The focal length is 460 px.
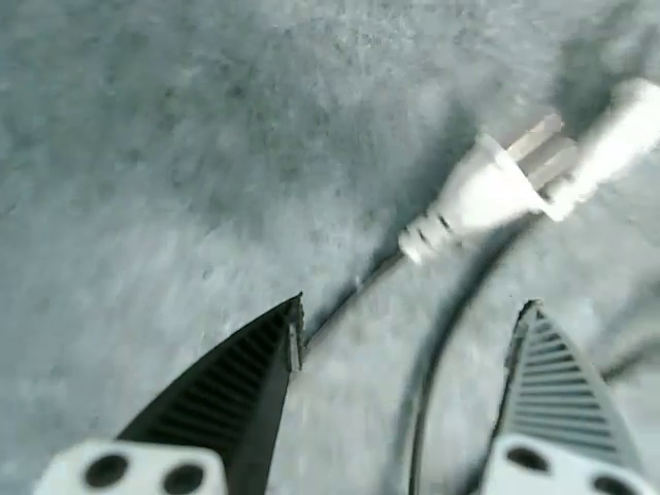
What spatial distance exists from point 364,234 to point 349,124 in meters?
0.04

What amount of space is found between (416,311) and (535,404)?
0.06 m

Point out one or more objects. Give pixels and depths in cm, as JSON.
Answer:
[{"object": "plug", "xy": [485, 186], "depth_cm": 13.8}]

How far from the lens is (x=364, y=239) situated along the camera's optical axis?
150 millimetres

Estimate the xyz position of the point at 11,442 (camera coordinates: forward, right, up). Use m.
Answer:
(0.162, -0.111, -0.068)

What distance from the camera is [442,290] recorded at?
15.0cm

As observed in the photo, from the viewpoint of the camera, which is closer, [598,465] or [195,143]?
[598,465]

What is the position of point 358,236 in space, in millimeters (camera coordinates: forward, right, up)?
(150, 9, 4)

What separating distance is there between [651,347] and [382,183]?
10.7 centimetres

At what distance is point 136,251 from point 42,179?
0.04m

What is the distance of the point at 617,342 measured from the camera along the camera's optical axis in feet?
0.51

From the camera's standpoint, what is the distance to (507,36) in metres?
0.14

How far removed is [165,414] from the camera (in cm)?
8.6

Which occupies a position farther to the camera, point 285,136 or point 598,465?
point 285,136

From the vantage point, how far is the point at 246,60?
0.469ft

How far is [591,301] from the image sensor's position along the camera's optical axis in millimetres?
153

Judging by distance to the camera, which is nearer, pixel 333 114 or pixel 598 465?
pixel 598 465

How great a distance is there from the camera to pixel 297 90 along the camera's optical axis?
14.4cm
